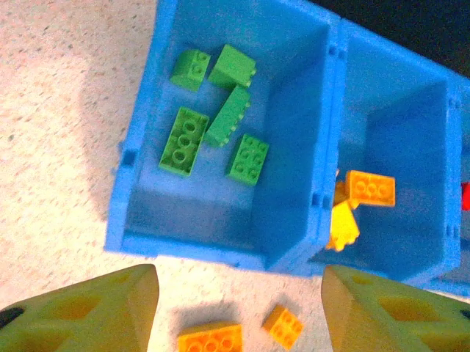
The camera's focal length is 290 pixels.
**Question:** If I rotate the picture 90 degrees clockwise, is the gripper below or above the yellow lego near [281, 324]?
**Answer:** above

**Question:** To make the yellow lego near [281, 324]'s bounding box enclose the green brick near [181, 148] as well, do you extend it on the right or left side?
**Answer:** left

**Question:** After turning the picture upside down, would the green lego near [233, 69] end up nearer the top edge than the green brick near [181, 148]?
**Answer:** no

